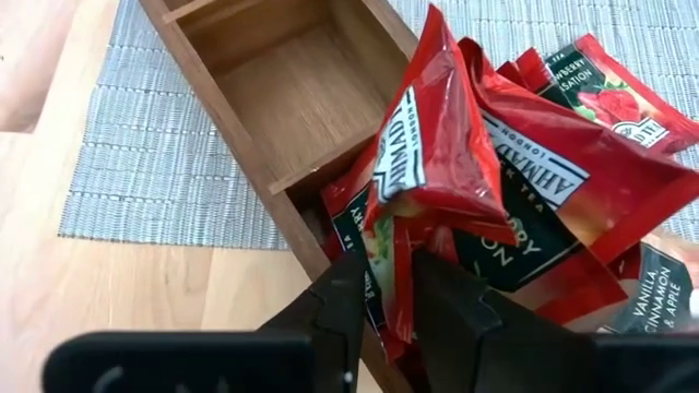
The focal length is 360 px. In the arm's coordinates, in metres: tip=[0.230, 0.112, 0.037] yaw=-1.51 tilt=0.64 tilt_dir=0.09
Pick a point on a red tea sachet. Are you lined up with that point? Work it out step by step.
Red tea sachet: at (430, 142)
Where the gripper would land if lowered straight down: (387, 257)
Offset right in the image ≈ 0.007 m
Offset up in the image ≈ 0.021 m
Image right, in the arm's axes = (cos(yaw), sin(yaw)) = (cos(-1.51), sin(-1.51)) = (0.061, -0.998)
Image up, in the arm's axes = (-sin(yaw), cos(yaw)) = (0.998, 0.061)
Move = offset right × image right + offset up × image up = 0.007 × (0.061, -0.998) + 0.021 × (0.998, 0.061) = (0.021, -0.006) m
Target = tip + move = (0.230, 0.112) + (0.021, -0.006) = (0.251, 0.106) m
Distance to move = √(0.021² + (-0.006)²) = 0.022 m
Lined up (within 0.02 m)? 0.022 ≥ 0.02, so no
